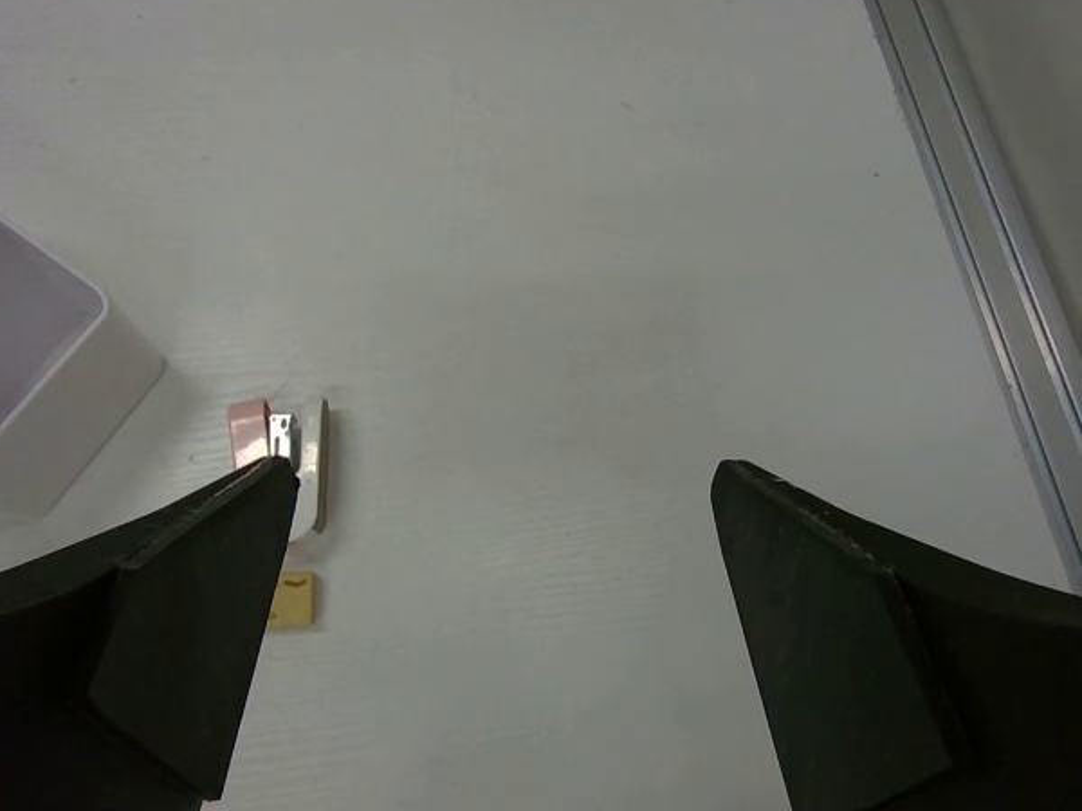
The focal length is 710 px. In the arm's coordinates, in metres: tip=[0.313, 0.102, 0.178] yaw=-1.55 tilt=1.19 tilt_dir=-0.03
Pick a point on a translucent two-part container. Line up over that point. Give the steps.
Translucent two-part container: pixel (18, 446)
Going straight down, the gripper lands at: (455, 551)
Gap right in the image ≈ -0.163 m
Gap up in the image ≈ 0.030 m
Image right, in the arm's axes = (cos(yaw), sin(yaw)) = (cos(-1.55), sin(-1.55)) = (0.021, -1.000)
Image up, in the arm's axes = (-sin(yaw), cos(yaw)) = (1.000, 0.021)
Move = gap right * image right + gap up * image up = -0.163 * (0.021, -1.000) + 0.030 * (1.000, 0.021) = (0.027, 0.164) m
New position = tip + move = (0.313, 0.102) + (0.027, 0.164) = (0.340, 0.266) m
Length of the move = sqrt(0.027^2 + 0.164^2) = 0.166 m
Lined up already (within 0.02 m)? 0.166 >= 0.02, so no
